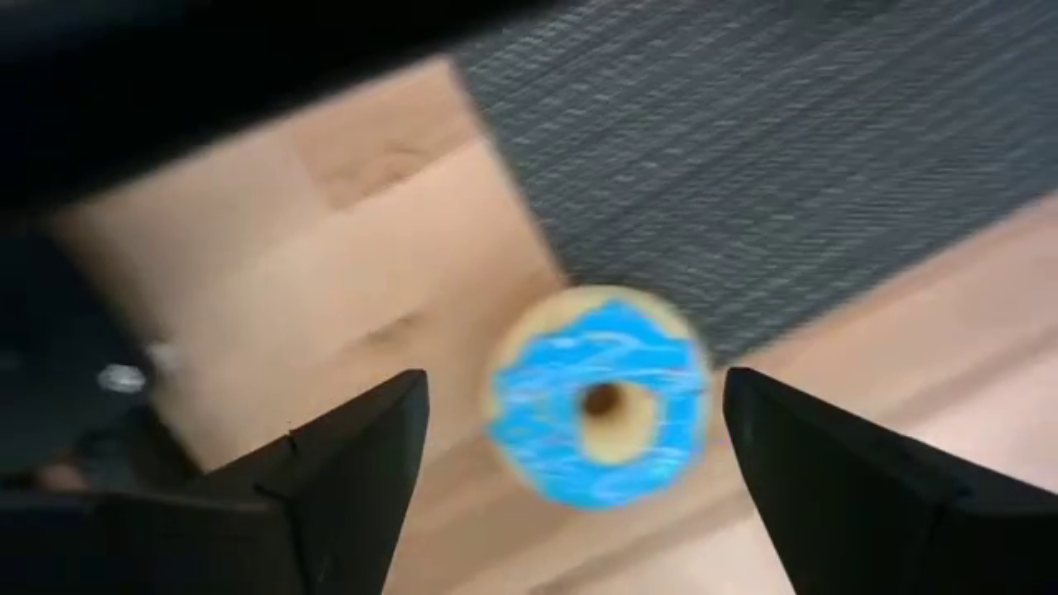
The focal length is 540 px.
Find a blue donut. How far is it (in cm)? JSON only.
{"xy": [612, 347], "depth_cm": 18.7}
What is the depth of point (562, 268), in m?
0.21
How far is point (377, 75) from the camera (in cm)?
18.6
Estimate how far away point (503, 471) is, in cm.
23.0
